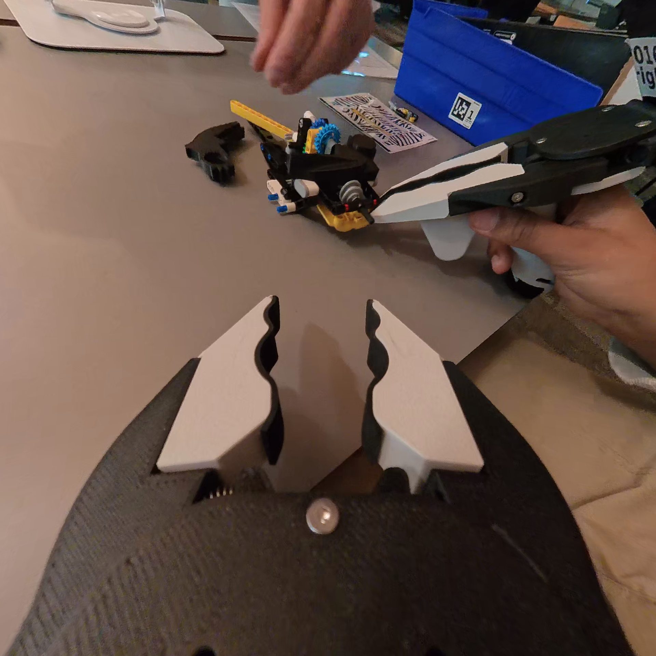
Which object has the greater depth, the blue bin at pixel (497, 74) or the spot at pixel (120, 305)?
the blue bin at pixel (497, 74)
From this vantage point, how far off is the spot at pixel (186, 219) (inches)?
8.3 in
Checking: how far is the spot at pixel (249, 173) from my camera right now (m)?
0.260 m
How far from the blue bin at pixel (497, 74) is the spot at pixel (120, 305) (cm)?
48.9 cm
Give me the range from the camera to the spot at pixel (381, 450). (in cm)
7.3 cm
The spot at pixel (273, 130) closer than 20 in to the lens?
yes
